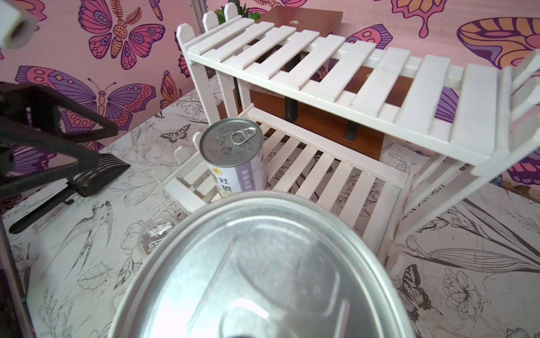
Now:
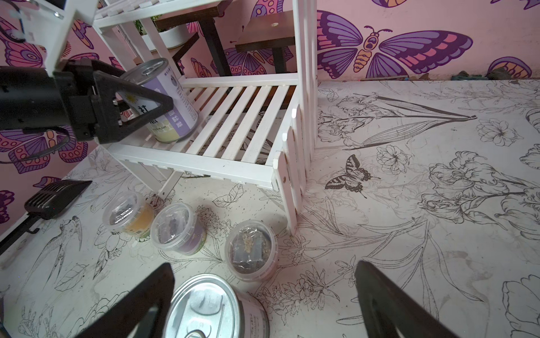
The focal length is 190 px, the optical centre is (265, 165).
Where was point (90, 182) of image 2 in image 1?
[128, 166]
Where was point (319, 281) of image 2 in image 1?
out of view
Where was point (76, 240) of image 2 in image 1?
[104, 233]
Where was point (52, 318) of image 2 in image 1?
[70, 316]
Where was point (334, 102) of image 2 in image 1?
hidden
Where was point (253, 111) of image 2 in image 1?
[328, 199]
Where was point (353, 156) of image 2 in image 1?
[414, 267]
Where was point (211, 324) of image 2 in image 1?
out of view
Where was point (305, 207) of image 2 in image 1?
hidden
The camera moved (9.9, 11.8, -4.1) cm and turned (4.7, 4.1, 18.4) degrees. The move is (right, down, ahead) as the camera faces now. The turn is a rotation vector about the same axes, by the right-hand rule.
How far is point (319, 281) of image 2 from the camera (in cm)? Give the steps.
Same point in image 1: out of view, so can't triangulate
Estimated depth ≈ 26.0 cm
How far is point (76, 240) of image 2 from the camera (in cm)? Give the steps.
Same point in image 1: (104, 233)
Lens distortion: small
Corrected for the turn = (104, 233) rotated by (-4.7, -4.1, -18.4) degrees = (107, 312)
Shift in y = 312 − 240 = 72 px
Pixels from centre = 312 − 165 = 147 px
Depth = (focal length × move down − pixels from centre × move ahead) / shift = (190 × 11.8 − 147 × (-4.1)) / 72 = (2242 − (-602.7)) / 72 = 2844.7 / 72 = 39.5 cm
